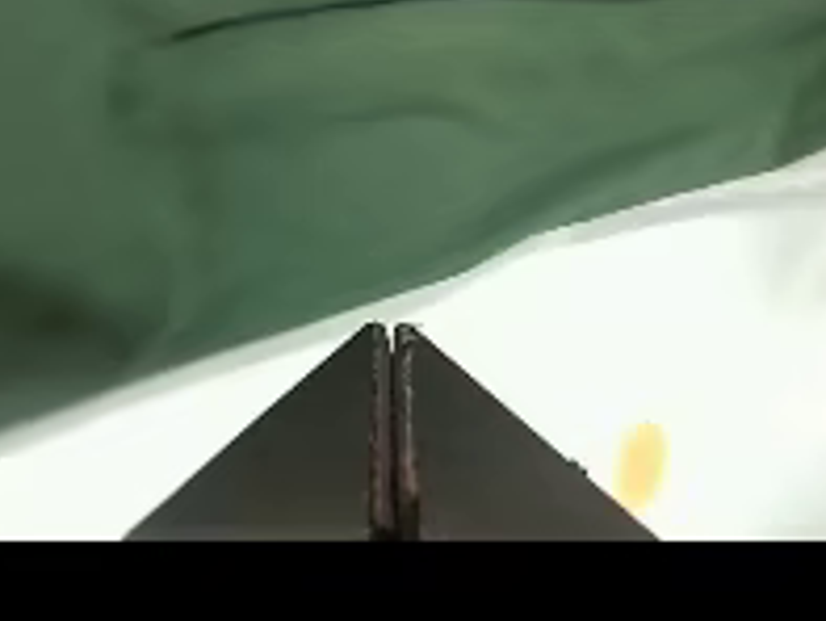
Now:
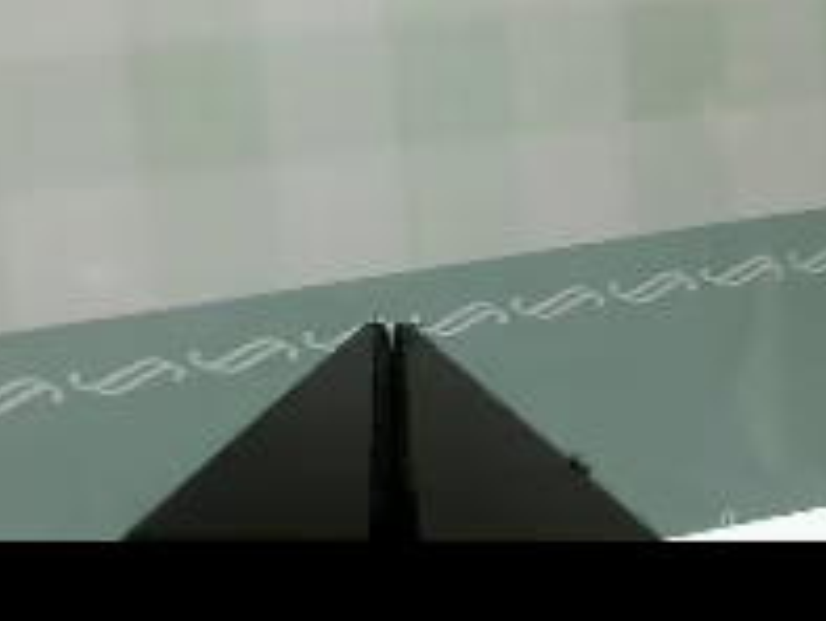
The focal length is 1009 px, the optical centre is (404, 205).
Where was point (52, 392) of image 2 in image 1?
out of view
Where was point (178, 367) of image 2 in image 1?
out of view
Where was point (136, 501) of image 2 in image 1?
out of view
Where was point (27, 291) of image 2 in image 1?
out of view
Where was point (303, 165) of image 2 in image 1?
out of view
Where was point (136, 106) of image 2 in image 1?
out of view
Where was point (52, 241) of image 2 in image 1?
out of view
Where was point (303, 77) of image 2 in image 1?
out of view
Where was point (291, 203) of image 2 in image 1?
out of view
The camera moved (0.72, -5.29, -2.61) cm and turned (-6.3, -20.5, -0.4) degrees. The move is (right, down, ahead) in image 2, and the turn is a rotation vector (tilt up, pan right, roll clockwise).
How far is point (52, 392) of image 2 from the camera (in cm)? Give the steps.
Match in image 1: out of view, so can't triangulate
Depth by eye ≈ 29.4 cm
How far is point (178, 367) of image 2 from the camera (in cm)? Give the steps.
Match in image 1: out of view, so can't triangulate
Depth by eye ≈ 30.4 cm
